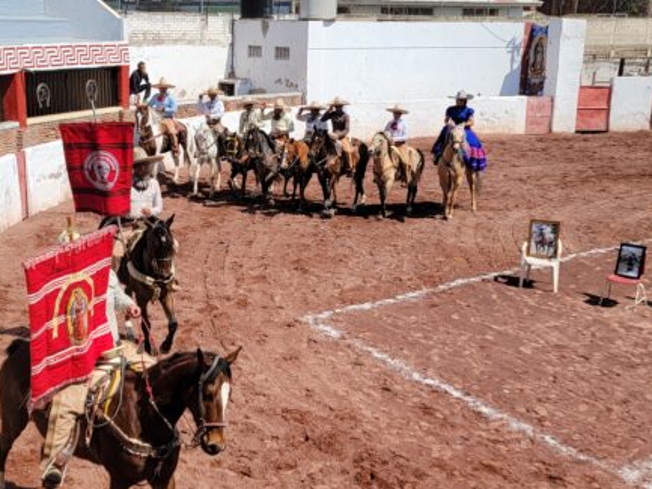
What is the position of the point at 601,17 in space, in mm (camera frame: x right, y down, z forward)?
(12514, -10360, 43233)

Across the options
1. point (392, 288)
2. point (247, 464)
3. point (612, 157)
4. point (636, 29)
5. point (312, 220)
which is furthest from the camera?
point (636, 29)

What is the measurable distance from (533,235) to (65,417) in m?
10.1

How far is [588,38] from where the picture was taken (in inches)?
1681

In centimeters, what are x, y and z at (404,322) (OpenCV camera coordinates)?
(109, 110, 1317)

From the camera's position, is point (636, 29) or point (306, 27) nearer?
point (306, 27)

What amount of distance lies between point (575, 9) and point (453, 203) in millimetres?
27217

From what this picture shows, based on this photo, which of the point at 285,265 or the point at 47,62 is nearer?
the point at 285,265

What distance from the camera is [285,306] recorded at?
13725 millimetres

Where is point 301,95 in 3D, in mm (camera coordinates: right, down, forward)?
(-783, -4809, 29993)

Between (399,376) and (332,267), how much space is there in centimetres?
492

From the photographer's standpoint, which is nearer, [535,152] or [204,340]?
[204,340]

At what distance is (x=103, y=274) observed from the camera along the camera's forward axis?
729 cm

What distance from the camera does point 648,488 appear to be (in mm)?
8872

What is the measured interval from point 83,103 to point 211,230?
8186 millimetres

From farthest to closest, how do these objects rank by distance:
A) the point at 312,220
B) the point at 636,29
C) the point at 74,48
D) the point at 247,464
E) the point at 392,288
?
the point at 636,29
the point at 74,48
the point at 312,220
the point at 392,288
the point at 247,464

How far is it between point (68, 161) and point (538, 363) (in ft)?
20.6

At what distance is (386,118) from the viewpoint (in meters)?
29.9

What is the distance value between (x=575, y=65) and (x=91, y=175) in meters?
25.2

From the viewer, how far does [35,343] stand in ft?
21.6

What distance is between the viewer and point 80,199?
1092cm

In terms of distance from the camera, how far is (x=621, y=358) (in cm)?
1209

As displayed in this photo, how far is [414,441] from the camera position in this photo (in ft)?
31.3
